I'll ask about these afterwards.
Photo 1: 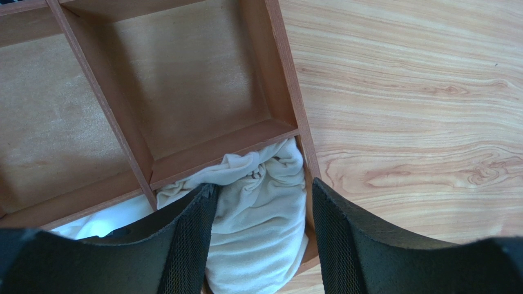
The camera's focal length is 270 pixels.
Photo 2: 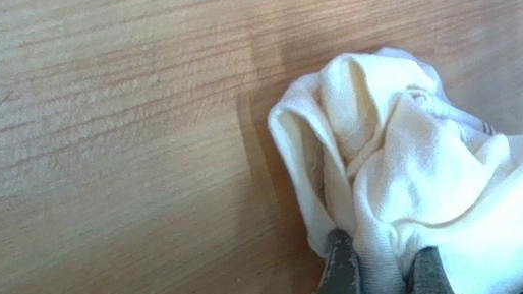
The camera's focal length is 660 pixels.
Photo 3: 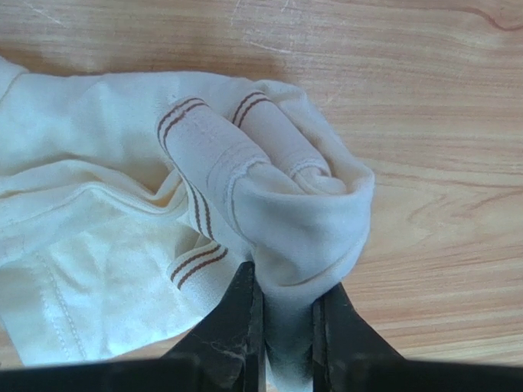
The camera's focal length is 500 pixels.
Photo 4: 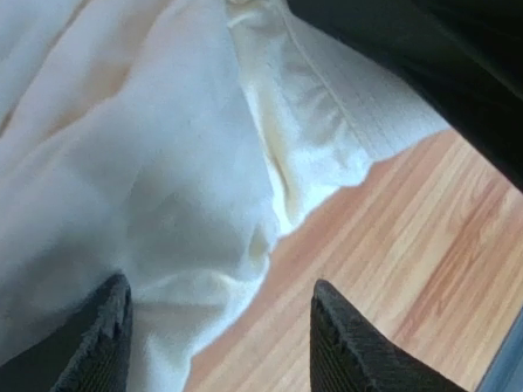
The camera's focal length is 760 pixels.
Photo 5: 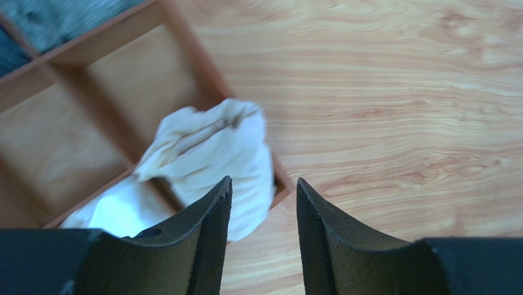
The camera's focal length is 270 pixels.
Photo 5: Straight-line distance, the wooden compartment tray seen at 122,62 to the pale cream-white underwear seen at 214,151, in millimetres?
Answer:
~116 mm
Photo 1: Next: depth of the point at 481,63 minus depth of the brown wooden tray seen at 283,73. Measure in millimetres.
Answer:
~93 mm
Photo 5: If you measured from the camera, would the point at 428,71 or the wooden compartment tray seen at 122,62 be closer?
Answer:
The wooden compartment tray seen at 122,62
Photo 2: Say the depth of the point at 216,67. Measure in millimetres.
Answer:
~132 mm
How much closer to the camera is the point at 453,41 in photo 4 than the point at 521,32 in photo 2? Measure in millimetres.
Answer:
91 mm
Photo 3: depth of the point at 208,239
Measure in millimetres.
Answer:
~154 mm
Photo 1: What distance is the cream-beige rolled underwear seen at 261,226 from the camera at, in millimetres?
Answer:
~144 mm
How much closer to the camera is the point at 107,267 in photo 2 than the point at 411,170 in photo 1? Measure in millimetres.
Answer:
122 mm
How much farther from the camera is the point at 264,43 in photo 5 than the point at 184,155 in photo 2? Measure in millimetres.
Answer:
123 mm
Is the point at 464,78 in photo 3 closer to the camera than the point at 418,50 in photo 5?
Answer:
Yes
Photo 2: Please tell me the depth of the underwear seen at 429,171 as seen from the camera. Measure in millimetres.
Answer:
~127 mm
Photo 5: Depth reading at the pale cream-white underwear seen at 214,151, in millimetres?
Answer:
~175 mm
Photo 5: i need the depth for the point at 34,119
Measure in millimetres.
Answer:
~197 mm
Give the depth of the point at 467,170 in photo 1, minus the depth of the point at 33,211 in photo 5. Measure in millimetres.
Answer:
64 mm
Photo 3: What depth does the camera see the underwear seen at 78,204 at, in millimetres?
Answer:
~147 mm
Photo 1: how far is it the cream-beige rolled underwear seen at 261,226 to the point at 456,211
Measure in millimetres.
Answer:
~242 mm
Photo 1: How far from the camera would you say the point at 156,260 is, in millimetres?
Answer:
~67 mm
